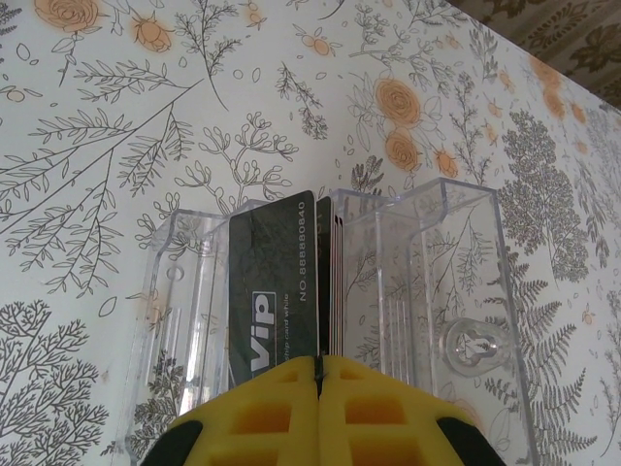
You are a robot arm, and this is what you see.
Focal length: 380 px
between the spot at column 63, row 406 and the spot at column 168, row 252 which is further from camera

The spot at column 168, row 252.

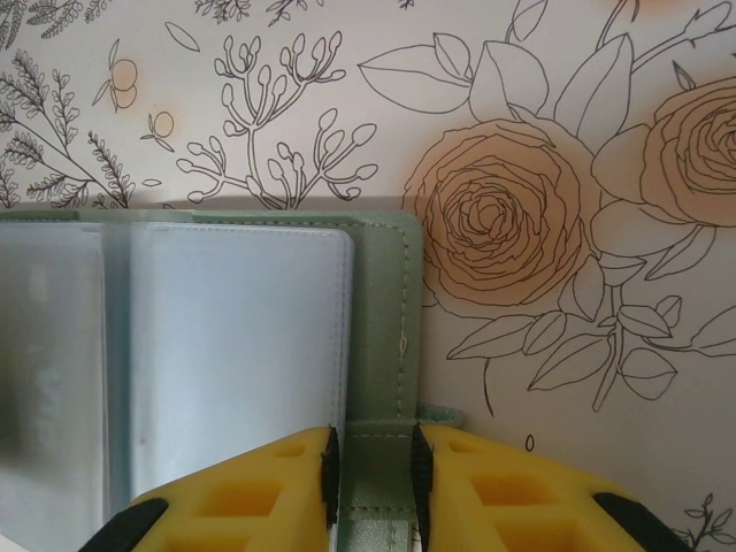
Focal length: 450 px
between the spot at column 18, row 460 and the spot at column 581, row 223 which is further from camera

The spot at column 18, row 460.

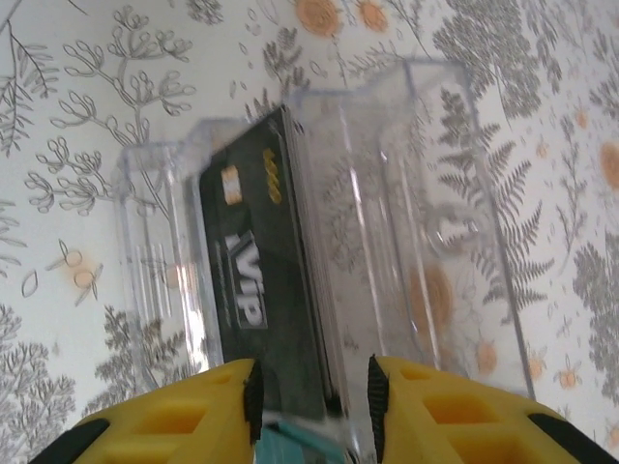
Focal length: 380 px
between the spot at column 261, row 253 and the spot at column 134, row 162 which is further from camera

The spot at column 134, row 162.

